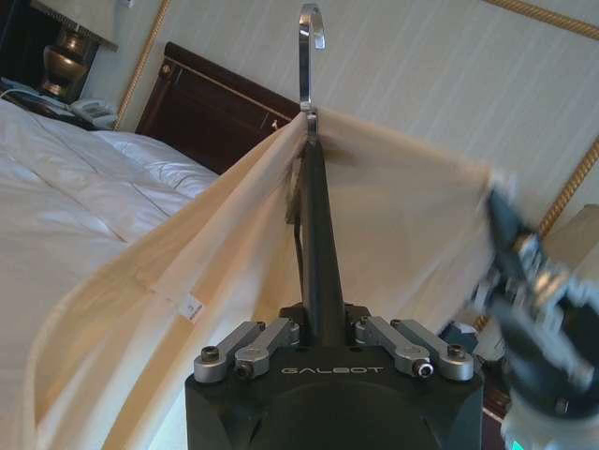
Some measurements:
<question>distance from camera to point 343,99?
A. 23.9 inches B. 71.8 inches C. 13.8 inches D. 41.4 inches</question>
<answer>B. 71.8 inches</answer>
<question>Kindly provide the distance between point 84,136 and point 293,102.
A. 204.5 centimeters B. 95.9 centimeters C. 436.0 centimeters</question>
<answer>B. 95.9 centimeters</answer>
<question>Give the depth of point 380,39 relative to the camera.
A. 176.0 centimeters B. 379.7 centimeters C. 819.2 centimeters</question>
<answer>A. 176.0 centimeters</answer>
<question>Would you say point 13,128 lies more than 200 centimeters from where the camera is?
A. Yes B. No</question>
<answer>B. No</answer>
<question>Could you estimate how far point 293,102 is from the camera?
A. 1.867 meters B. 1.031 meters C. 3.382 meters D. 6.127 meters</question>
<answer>A. 1.867 meters</answer>
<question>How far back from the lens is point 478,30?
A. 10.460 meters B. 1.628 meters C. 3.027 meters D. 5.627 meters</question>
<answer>B. 1.628 meters</answer>
